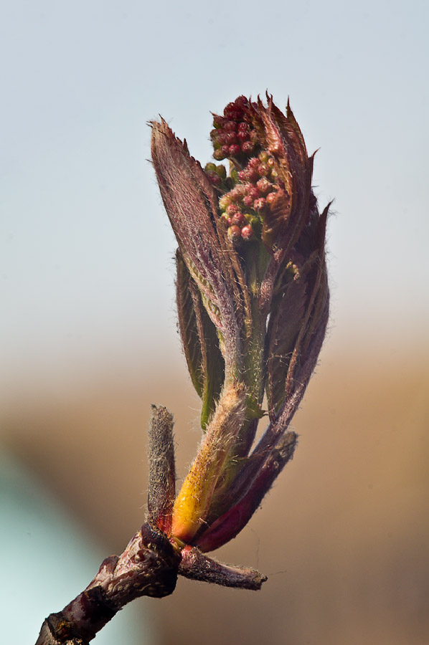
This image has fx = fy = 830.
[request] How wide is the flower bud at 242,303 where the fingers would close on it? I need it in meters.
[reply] 0.013 meters.
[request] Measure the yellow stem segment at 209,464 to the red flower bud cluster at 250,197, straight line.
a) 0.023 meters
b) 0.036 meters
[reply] a)
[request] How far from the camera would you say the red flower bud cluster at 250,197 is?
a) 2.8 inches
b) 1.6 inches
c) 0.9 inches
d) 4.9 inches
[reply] a)
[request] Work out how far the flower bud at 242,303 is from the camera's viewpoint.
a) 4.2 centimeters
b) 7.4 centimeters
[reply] b)
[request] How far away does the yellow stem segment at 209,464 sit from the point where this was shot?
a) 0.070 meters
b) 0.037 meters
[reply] a)
